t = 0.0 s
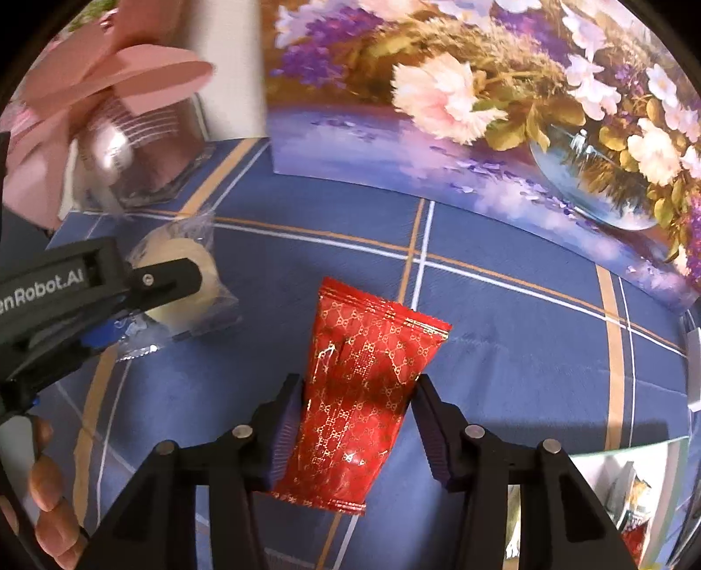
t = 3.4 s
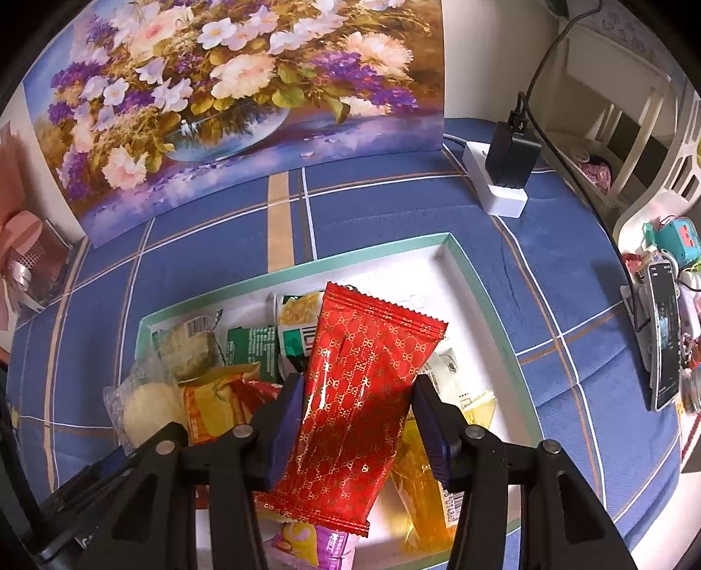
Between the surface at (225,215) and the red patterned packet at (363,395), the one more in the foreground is the red patterned packet at (363,395).
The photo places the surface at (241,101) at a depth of 9.7in.
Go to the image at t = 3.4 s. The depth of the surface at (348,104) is 10.9in.
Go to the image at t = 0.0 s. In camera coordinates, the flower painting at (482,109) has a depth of 6.1in.
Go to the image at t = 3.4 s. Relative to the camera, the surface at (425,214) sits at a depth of 10.6in.
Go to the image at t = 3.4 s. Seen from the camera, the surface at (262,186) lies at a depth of 12.5in.
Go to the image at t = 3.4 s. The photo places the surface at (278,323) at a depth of 7.2in.
